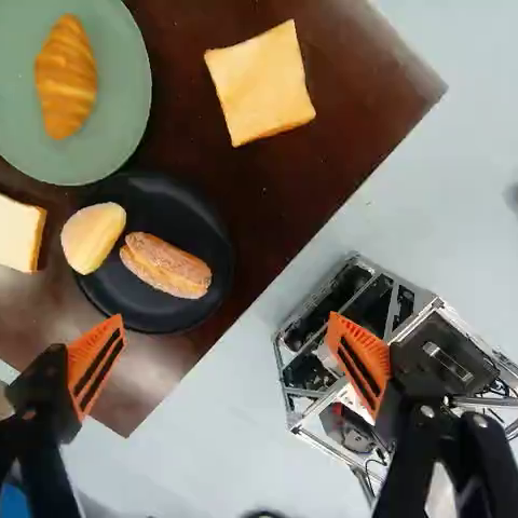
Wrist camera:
Prompt: What depth does the camera see the dark table located at (x=237, y=206) at in inches? Leave out the unit.
Response: 15.1

Prompt: Before I do anything, I need to know how wide the croissant located at (x=65, y=81) is. Give it in inches. Leave out the unit.
Response: 3.2

Prompt: Can you estimate how far the croissant located at (x=65, y=81) is from the dark table located at (x=237, y=206) in inches? Leave out the unit.
Response: 10.8

